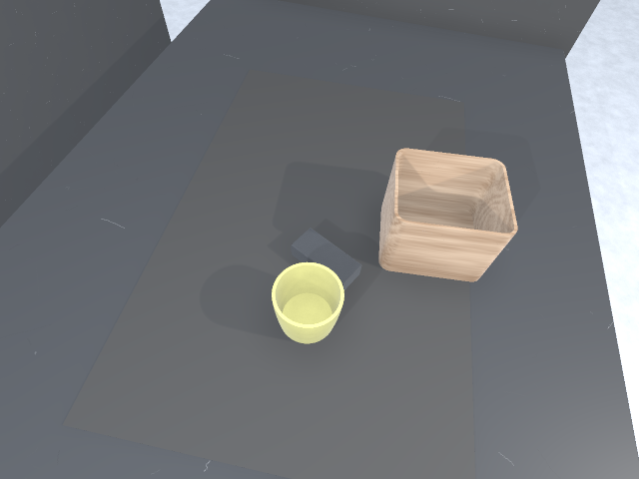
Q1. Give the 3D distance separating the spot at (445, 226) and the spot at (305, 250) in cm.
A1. 14.1 cm

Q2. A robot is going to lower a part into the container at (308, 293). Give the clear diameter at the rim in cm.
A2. 5.7 cm

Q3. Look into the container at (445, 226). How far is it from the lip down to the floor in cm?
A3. 8.2 cm

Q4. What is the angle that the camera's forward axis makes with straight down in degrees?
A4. 34°

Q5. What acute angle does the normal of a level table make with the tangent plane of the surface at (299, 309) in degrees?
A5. 90°

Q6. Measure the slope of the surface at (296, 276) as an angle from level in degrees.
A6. 86°

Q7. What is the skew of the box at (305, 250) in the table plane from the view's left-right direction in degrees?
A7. 41°

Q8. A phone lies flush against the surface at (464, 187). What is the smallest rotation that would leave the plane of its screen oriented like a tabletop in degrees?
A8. 90°

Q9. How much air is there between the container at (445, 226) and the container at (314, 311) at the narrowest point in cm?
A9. 6.7 cm

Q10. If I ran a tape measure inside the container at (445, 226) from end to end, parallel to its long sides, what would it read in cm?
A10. 10.4 cm

